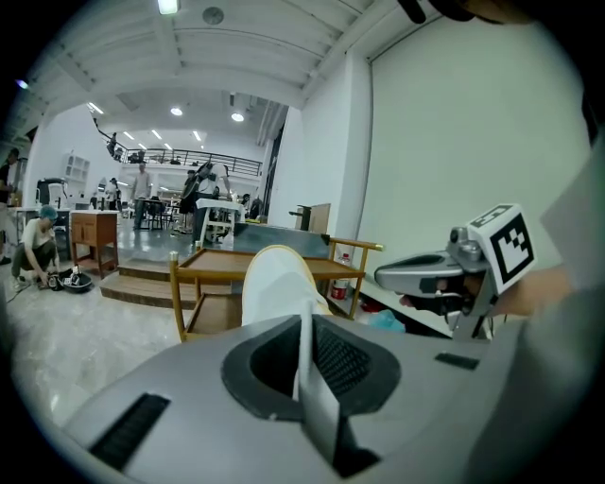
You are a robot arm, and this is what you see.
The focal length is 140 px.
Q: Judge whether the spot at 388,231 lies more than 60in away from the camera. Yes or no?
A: No.
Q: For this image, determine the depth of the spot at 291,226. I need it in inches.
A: That's 61.8in.
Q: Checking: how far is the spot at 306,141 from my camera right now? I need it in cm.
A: Roughly 141.9cm.
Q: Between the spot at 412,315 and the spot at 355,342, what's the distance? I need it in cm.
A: Estimated: 70.3cm.
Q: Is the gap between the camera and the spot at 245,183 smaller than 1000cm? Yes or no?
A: Yes.
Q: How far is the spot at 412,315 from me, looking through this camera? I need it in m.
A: I'd estimate 0.512m.
